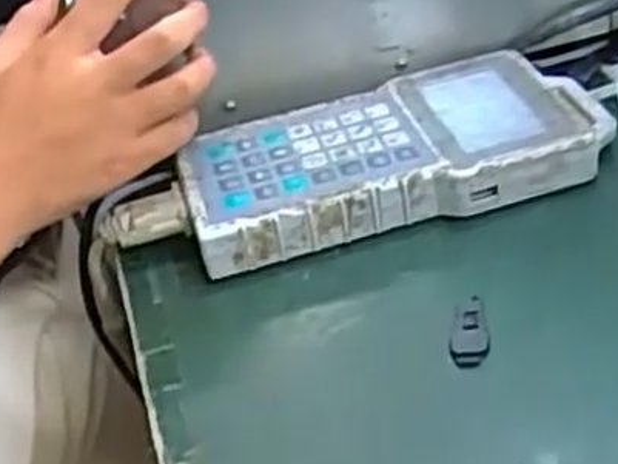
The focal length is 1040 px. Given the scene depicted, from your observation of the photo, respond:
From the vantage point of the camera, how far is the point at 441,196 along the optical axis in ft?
1.66

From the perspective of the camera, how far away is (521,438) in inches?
15.65

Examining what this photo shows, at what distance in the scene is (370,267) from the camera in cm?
49.5

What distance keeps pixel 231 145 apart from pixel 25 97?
0.11m

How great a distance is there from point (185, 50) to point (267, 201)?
90 millimetres

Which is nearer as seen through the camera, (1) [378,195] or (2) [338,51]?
(1) [378,195]

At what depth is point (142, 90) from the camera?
19.93 inches

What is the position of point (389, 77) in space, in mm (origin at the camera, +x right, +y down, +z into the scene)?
(45, -86, 578)

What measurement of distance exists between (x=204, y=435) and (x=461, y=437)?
10.4cm

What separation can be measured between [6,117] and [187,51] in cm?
9.7

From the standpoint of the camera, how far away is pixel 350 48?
1.901 feet

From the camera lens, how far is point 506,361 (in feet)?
1.42

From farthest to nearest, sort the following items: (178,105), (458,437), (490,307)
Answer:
(178,105) → (490,307) → (458,437)

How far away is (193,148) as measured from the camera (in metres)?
0.55

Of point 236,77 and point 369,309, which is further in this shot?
point 236,77

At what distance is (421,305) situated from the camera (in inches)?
18.14

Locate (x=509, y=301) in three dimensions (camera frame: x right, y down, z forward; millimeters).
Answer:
(89, 31, 457)

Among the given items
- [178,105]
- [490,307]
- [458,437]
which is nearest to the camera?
[458,437]

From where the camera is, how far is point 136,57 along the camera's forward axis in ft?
1.62

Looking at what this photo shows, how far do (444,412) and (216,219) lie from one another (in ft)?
0.49

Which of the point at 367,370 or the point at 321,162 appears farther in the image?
the point at 321,162

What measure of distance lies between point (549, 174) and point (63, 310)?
1.261ft

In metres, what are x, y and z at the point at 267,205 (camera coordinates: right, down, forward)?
(-0.020, -0.013, 0.498)
